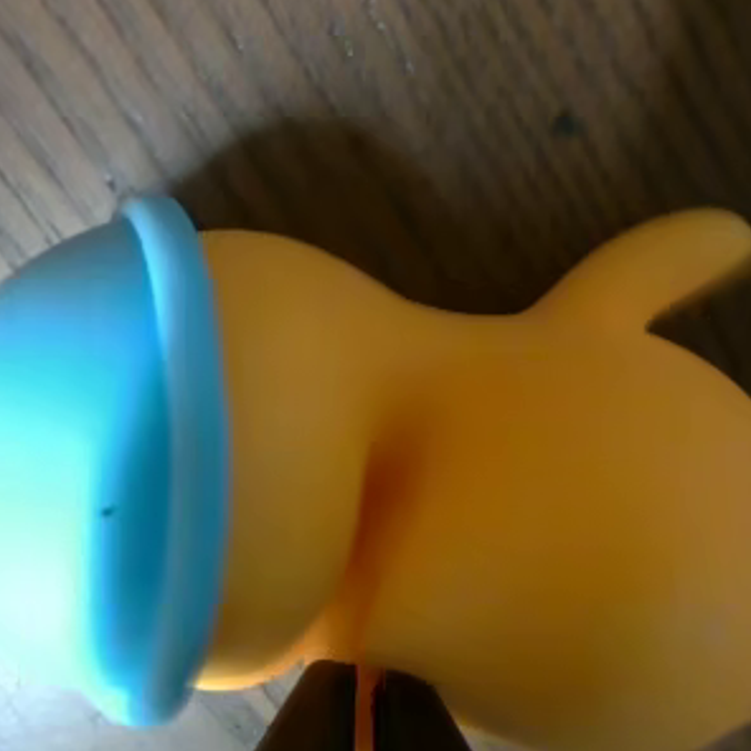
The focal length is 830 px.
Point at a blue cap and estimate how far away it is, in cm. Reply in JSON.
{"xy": [82, 414], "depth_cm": 7.4}
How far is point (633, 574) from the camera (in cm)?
8.6
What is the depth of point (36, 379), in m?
0.078
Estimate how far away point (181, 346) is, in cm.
7.2
